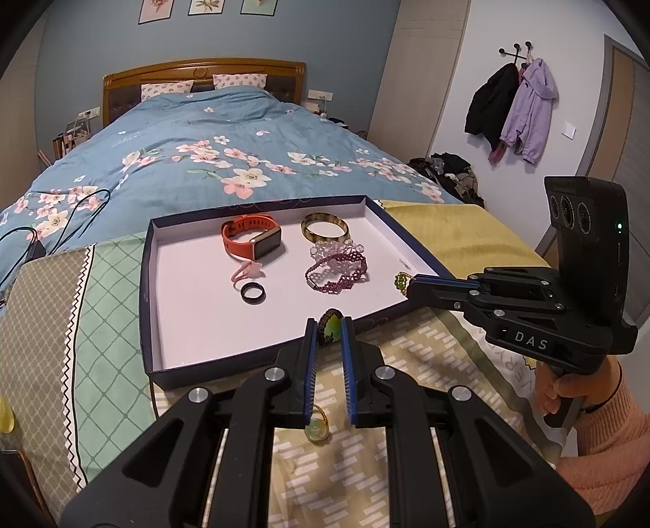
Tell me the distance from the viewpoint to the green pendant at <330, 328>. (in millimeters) 126 mm, roughly.
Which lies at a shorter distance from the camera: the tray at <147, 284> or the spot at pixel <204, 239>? The tray at <147, 284> is in front.
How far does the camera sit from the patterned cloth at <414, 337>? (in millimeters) About 219 mm.
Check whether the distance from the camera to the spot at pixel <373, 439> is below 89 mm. No.
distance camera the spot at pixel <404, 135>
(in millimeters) Close to 2044 mm.
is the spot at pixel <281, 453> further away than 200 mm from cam No.
